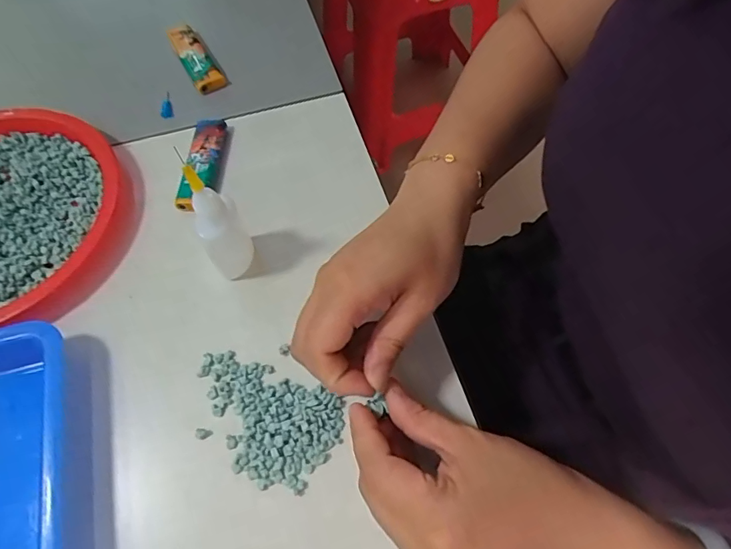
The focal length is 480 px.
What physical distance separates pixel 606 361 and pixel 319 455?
0.170 meters

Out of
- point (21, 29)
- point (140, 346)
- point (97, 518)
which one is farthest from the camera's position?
point (21, 29)

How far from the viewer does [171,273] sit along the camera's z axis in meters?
0.315

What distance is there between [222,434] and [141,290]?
0.363 feet

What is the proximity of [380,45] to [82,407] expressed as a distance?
37.48 inches

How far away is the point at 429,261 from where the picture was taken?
0.766ft

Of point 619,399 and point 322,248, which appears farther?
point 322,248

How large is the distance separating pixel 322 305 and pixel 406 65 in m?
1.423

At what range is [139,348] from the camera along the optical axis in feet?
0.975

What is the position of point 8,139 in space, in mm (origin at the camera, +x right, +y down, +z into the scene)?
(-267, -101, 360)

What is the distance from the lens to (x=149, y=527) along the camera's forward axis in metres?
0.246

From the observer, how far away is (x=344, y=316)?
0.734ft

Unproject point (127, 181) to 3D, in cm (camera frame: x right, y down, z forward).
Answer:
(-17.1, -6.7, 34.6)

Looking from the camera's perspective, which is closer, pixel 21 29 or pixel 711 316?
pixel 711 316

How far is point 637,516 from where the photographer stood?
0.669 ft

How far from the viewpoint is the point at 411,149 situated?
123.6 centimetres

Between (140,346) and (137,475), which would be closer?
(137,475)

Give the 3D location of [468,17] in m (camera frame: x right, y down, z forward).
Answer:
(0.292, -0.727, 1.366)

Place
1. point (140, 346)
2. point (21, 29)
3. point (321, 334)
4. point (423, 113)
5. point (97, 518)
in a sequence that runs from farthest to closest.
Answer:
point (423, 113)
point (21, 29)
point (140, 346)
point (97, 518)
point (321, 334)

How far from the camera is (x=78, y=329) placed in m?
0.298

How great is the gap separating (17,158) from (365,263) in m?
0.297

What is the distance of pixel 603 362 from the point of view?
27.7 centimetres

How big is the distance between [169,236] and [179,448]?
0.139m
